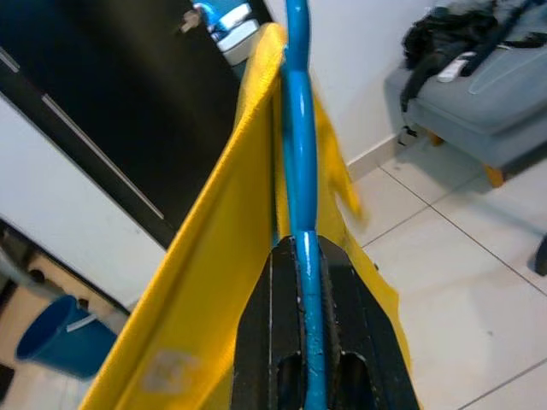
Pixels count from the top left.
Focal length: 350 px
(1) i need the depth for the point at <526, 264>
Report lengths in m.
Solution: 0.808 meters
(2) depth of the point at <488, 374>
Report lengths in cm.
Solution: 72.4 centimeters
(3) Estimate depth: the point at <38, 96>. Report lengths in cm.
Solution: 103.2 centimeters
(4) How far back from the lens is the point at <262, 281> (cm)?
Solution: 8.2 centimeters
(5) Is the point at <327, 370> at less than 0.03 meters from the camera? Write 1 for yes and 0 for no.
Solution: 0
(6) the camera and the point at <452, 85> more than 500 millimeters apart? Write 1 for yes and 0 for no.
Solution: 1
